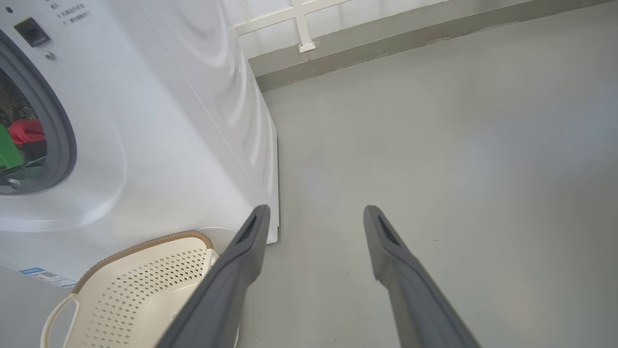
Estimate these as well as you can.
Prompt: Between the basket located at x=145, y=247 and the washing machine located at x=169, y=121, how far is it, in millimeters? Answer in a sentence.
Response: The basket located at x=145, y=247 lies at a distance from the washing machine located at x=169, y=121 of about 289 mm.

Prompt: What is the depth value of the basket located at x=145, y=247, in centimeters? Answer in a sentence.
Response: The distance between the lens and the basket located at x=145, y=247 is 43 cm.

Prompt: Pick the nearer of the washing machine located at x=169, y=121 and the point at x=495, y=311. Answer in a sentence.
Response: Comparing the washing machine located at x=169, y=121 with the point at x=495, y=311, the nearer to the camera is the washing machine located at x=169, y=121.

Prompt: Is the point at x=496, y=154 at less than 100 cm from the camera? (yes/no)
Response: Yes.

